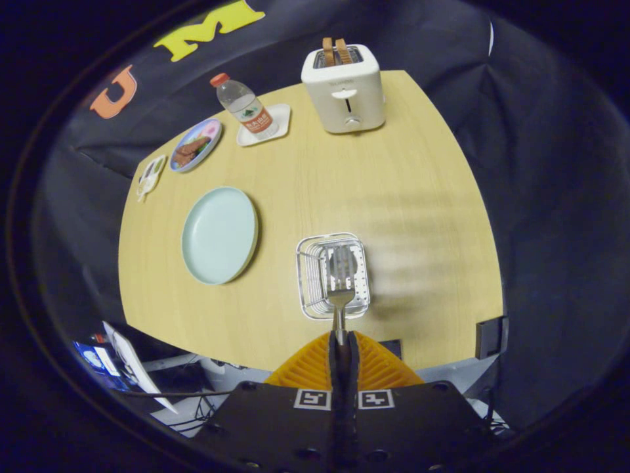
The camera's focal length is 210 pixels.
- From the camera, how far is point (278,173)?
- around 40.5 cm
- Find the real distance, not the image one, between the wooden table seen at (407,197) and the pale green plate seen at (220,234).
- around 36.7 cm
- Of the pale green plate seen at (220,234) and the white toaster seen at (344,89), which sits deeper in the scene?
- the pale green plate
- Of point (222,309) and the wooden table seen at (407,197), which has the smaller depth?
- the wooden table seen at (407,197)
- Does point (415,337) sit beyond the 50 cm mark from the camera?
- no
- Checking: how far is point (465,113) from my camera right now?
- around 54.7 cm
